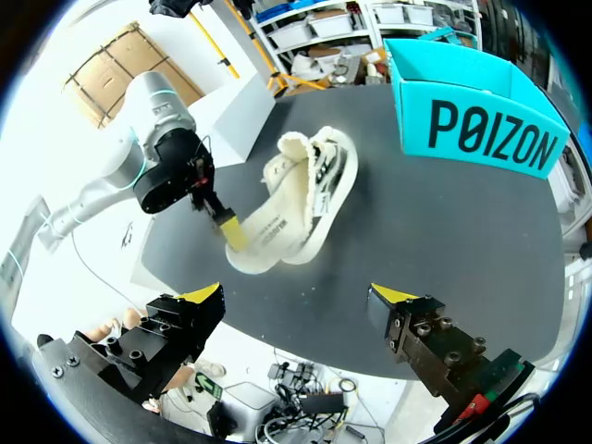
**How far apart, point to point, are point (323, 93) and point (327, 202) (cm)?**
Just about 43.4 cm.

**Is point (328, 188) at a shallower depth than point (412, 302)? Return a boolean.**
False

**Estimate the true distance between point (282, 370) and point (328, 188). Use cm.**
That's roughly 89.7 cm.

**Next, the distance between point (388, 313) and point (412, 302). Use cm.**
Around 1.3 cm.

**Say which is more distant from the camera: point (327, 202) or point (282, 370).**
The farther one is point (282, 370).

